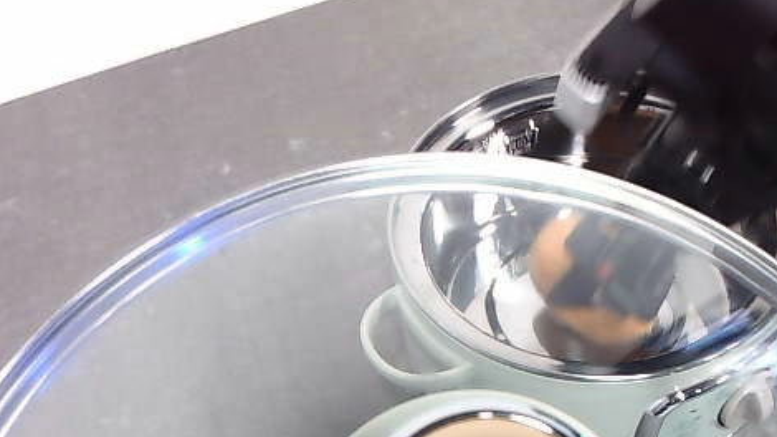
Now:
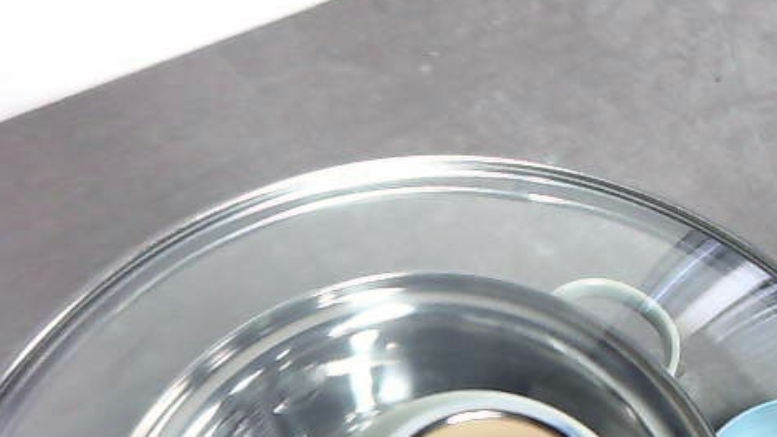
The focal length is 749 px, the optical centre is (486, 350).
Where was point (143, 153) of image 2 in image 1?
[414, 28]
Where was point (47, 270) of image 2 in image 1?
[344, 99]
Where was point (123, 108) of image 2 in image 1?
out of view
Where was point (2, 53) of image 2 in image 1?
out of view
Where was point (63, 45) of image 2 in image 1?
out of view
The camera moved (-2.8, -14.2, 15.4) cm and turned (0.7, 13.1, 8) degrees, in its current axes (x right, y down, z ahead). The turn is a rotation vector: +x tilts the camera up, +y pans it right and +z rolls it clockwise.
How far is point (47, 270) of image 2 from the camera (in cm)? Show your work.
In image 1: (344, 99)
Lens distortion: small
With the camera's turn undone = (344, 99) rotated by (-0.7, -13.1, -8) degrees = (120, 126)
Shift in y = 126 - 270 = -144 px
Pixels from centre = 126 - 350 = -224 px
Depth = (focal length * move down - pixels from centre * move ahead) / shift = (749 * (-14.2) - (-224) * 15.4) / (-144) = (-10635.8 - (-3449.6)) / (-144) = -7186.2 / (-144) = 49.9 cm
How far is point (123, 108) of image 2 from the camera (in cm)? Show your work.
In image 1: out of view, so can't triangulate
Depth ~ 60.0 cm
